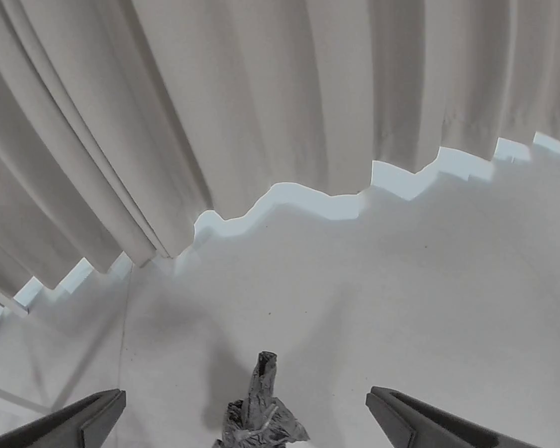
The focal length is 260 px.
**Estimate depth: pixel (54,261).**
511 millimetres

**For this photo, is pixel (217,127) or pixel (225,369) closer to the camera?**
pixel (225,369)

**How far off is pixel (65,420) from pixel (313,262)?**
459 millimetres

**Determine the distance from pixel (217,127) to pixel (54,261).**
539 millimetres

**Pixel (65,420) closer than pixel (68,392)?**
yes

